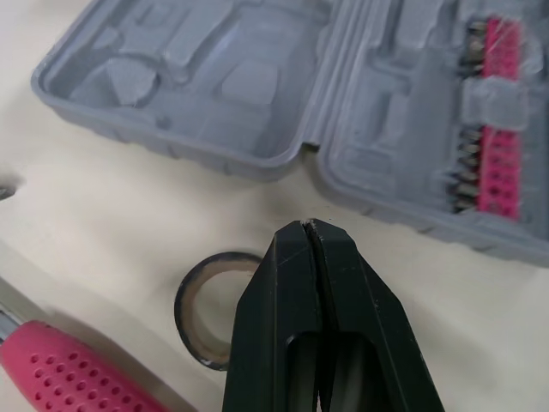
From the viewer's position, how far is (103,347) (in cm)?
12.5

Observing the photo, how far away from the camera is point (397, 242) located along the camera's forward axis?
143mm

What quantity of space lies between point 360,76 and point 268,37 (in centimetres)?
5.5

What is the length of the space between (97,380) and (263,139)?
0.370 feet

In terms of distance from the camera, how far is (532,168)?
154 mm

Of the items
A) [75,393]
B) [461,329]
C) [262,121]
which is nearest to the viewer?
[75,393]

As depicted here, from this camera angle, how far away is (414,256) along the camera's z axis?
0.465 ft

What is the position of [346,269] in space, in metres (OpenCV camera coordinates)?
(0.014, 0.013, 0.068)

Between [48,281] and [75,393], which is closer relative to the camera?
[75,393]

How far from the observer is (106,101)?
6.45 inches

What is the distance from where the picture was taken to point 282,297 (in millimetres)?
62

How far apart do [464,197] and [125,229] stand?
148 mm

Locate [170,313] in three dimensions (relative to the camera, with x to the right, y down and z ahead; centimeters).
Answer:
(-4.2, 4.3, 13.1)

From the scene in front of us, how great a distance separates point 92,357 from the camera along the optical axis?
0.115m

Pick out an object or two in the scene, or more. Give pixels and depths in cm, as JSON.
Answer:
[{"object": "tape roll", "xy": [190, 330], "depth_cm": 12.7}, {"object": "hammer", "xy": [60, 378], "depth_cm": 10.9}]

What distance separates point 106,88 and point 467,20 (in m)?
0.206

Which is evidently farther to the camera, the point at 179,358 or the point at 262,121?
the point at 262,121

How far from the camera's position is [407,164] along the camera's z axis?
156 millimetres
